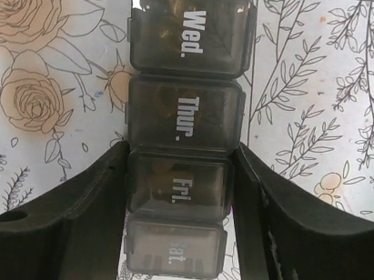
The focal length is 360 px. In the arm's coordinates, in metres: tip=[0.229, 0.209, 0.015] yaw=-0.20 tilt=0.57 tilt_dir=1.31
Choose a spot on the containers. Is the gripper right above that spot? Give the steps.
Containers: pixel (184, 114)
Where the gripper would land: (179, 147)
Gap right in the picture ≈ 0.002 m
Gap up in the picture ≈ 0.023 m
Picture right, in the arm's axes = (cos(yaw), sin(yaw)) = (cos(-0.20), sin(-0.20)) = (0.980, -0.199)
Picture up, in the arm's axes = (-sin(yaw), cos(yaw)) = (0.199, 0.980)
Move = gap right × picture right + gap up × picture up = 0.002 × (0.980, -0.199) + 0.023 × (0.199, 0.980) = (0.007, 0.022) m
Target = tip + move = (0.229, 0.209) + (0.007, 0.022) = (0.236, 0.231) m
Length of the move = √(0.007² + 0.022²) = 0.023 m
Lined up (within 0.02 m)? 0.023 ≥ 0.02, so no
